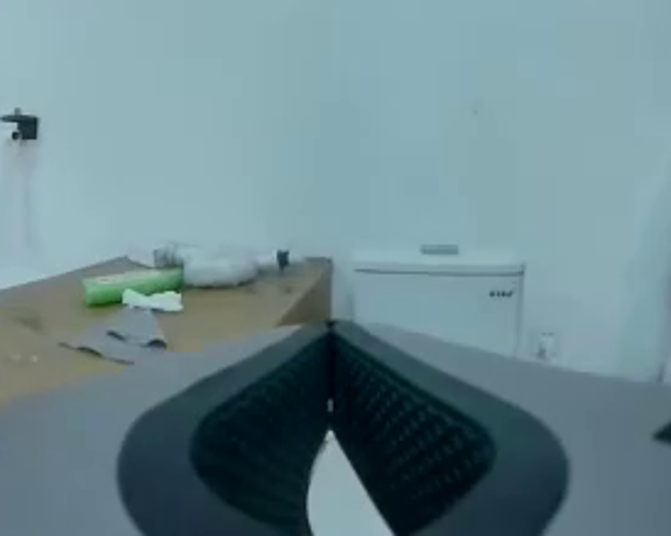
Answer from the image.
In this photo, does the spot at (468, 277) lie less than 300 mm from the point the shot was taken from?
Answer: no
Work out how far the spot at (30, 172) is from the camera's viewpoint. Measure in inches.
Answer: 50.5 in
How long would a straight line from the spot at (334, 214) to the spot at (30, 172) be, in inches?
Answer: 52.9 in
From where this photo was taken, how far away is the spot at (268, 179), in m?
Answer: 1.020 m
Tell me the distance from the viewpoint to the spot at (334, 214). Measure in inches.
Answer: 39.5 in
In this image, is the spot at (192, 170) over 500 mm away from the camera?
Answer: yes
